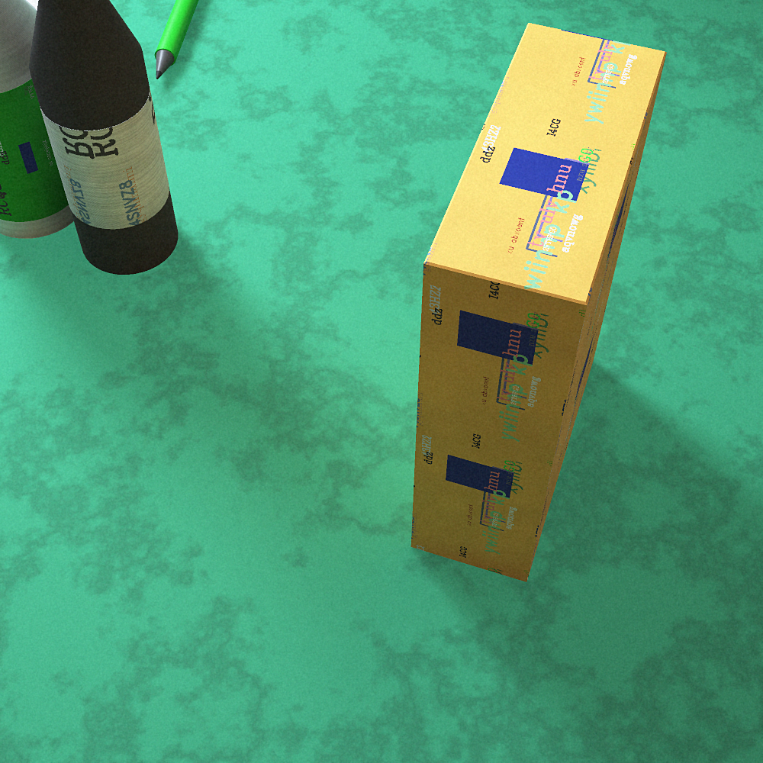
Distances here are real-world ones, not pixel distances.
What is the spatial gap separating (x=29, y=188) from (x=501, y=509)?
356 mm

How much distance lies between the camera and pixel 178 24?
84.5cm

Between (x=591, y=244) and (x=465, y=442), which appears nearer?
(x=591, y=244)

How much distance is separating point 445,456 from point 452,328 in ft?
0.298

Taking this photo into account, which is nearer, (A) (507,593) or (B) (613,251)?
(B) (613,251)

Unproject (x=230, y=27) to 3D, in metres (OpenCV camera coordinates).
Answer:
(-0.111, -0.259, 0.866)

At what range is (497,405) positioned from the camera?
489 mm

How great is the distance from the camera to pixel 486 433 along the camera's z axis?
50.8cm

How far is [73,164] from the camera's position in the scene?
653 mm

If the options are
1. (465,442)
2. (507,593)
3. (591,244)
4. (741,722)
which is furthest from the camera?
(507,593)

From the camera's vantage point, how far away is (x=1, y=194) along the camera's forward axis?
71.0 cm

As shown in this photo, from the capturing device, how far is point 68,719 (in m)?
0.556

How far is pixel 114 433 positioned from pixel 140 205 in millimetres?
134

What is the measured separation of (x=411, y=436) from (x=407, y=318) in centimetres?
8.4

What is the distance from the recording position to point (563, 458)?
635 millimetres

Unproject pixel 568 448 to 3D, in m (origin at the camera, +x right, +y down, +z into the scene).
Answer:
(0.102, 0.037, 0.648)

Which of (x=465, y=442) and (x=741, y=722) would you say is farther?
(x=741, y=722)

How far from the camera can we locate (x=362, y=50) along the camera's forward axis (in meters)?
0.851

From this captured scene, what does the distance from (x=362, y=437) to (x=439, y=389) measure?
0.535ft

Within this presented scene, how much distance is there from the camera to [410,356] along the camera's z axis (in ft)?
2.248

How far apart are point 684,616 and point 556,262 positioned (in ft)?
0.780

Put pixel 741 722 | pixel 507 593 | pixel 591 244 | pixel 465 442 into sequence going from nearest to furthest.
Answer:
pixel 591 244
pixel 465 442
pixel 741 722
pixel 507 593

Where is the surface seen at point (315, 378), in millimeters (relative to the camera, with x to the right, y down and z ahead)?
(-38, -2, 676)
